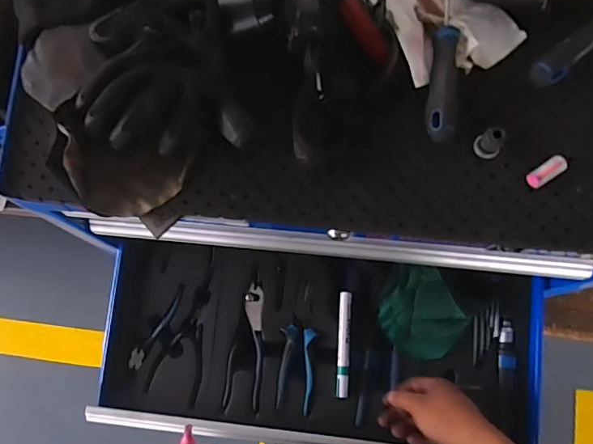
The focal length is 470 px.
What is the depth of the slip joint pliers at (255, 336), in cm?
65.8
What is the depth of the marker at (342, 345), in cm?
64.1
